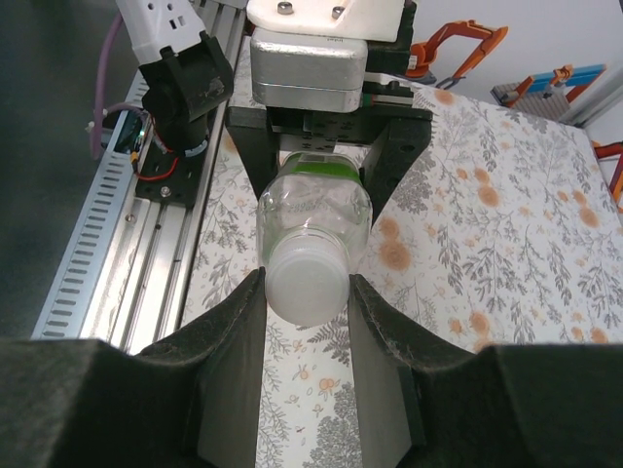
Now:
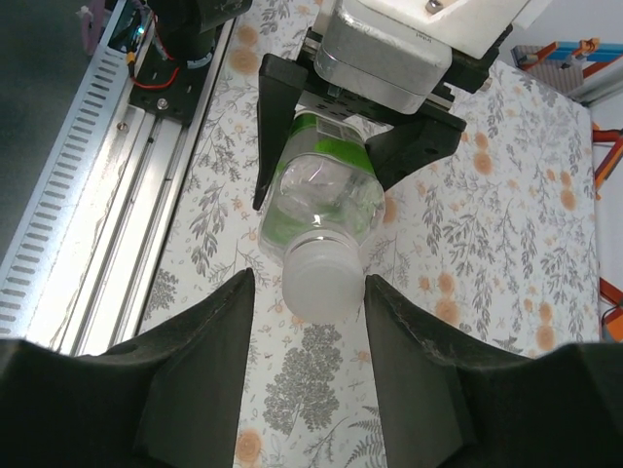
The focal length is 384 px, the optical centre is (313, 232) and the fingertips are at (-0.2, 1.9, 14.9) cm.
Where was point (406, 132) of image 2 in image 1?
[381, 140]
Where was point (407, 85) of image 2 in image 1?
[336, 84]
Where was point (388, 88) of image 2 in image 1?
[322, 93]
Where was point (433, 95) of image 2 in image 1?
[386, 96]
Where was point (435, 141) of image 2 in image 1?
[406, 137]
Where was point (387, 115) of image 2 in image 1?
[361, 132]
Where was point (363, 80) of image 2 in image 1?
[298, 94]
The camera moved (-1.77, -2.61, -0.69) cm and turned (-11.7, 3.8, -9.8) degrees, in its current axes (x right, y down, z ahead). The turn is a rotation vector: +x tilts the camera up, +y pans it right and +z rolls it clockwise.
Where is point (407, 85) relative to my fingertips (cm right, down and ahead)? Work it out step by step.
Match in image 1: (336, 84)
Lens distortion: small
Without the rotation = (336, 84) rotated by (11.7, -3.8, 9.8) degrees = (346, -9)
Parallax in y = -9 − 85 = -94 px
Pixels from centre = -9 − 232 = -241 px
Depth = (focal length × move down − pixels from centre × move ahead) / parallax = (384 × (-2.61) − (-241) × (-0.69)) / (-94) = (-1002.24 − 166.29) / (-94) = -1168.53 / (-94) = 12.4 cm
Right of the camera = (x − centre x) × depth / focal length = (407 − 313) × 12.4 / 384 = 3.0 cm
Down from the camera = (y − centre y) × depth / focal length = (85 − 232) × 12.4 / 384 = -4.7 cm
Offset = (right, down, depth) − fingertips = (3.0, -4.7, 12.4) − (-0.2, 1.9, 14.9) = (3.2, -6.6, -2.5) cm
Between the fingers? no
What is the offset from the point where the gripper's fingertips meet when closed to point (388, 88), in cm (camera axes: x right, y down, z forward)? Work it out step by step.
Match in image 1: (322, 93)
Lens distortion: small
Without the rotation = (322, 93) rotated by (11.7, -3.8, 9.8) degrees = (329, -2)
Parallax in y = -2 − 88 = -90 px
Pixels from centre = -2 − 232 = -234 px
Depth = (focal length × move down − pixels from centre × move ahead) / parallax = (384 × (-2.61) − (-234) × (-0.69)) / (-90) = (-1002.24 − 161.46) / (-90) = -1163.7 / (-90) = 12.9 cm
Right of the camera = (x − centre x) × depth / focal length = (388 − 313) × 12.9 / 384 = 2.5 cm
Down from the camera = (y − centre y) × depth / focal length = (88 − 232) × 12.9 / 384 = -4.8 cm
Offset = (right, down, depth) − fingertips = (2.5, -4.8, 12.9) − (-0.2, 1.9, 14.9) = (2.7, -6.7, -2.0) cm
Between the fingers? no
